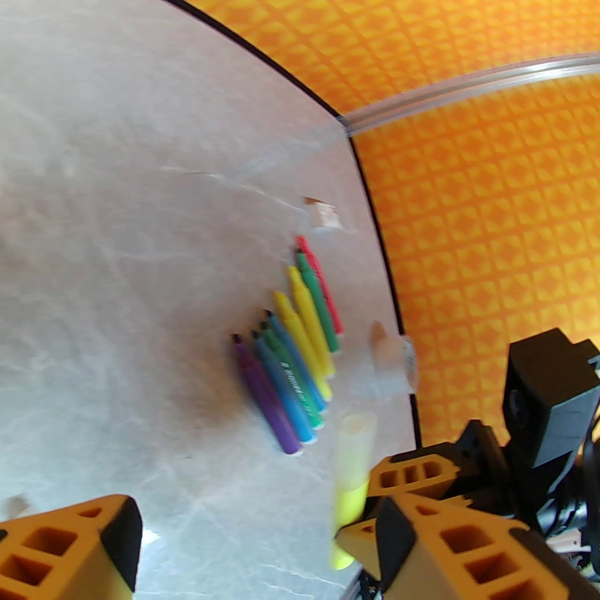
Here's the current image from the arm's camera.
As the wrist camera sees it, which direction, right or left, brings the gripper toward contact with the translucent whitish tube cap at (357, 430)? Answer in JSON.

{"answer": "right"}

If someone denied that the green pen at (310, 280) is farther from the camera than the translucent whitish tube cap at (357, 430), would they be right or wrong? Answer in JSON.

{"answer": "wrong"}

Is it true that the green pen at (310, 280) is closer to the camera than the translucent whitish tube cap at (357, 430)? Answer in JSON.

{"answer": "no"}

